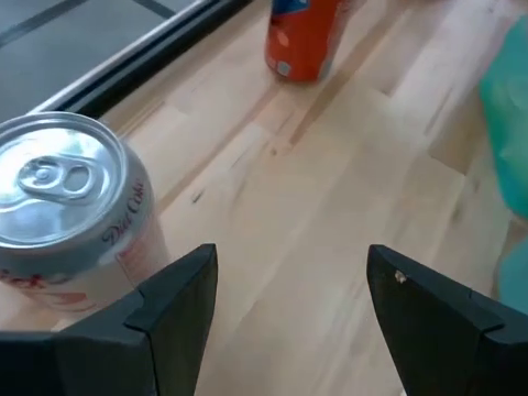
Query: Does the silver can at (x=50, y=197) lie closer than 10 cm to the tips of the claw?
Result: Yes
